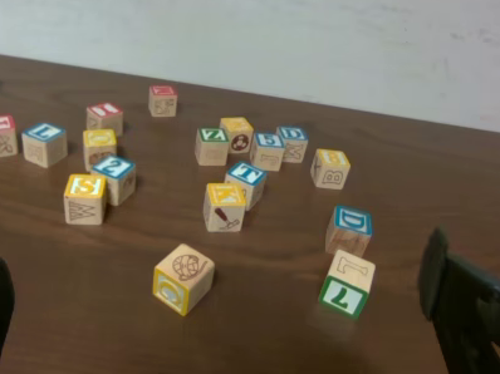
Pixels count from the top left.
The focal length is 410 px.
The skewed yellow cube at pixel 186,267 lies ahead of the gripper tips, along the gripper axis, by 14.2 cm.
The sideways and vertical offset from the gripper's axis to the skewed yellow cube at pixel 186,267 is 2.0 cm to the left and 11.6 cm down.
